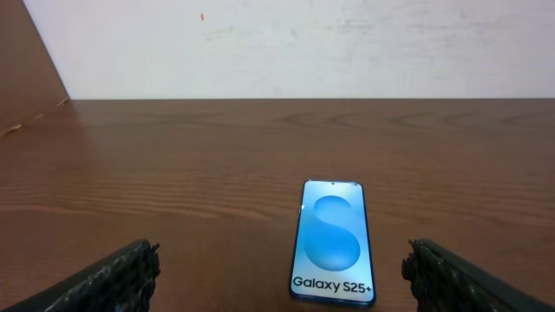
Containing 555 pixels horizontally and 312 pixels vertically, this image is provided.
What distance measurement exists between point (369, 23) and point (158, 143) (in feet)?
1.43

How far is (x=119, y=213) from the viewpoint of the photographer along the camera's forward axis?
0.34 m

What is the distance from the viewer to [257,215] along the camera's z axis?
330 mm

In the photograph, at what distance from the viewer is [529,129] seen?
1.550 ft

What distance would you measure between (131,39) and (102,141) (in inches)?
8.94

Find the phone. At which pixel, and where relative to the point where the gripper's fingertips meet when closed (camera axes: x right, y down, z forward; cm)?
(332, 241), offset (5.4, 5.2, 19.0)

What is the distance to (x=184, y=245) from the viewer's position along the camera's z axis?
0.972 ft

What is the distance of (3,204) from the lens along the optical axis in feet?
1.17

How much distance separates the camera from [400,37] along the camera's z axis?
0.53 meters

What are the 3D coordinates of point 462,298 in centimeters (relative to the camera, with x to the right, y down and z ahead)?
(4.4, 3.4, 6.7)

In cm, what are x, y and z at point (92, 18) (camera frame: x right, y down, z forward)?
(-36.9, -27.1, 54.9)

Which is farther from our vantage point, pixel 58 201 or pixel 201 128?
pixel 201 128

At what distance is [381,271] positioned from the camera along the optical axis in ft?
0.87

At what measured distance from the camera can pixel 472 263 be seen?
26.9cm

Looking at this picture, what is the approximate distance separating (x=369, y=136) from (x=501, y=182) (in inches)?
7.36

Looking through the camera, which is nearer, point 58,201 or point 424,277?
point 424,277

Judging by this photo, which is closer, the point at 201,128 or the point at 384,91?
the point at 201,128

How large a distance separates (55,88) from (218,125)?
1.321 ft
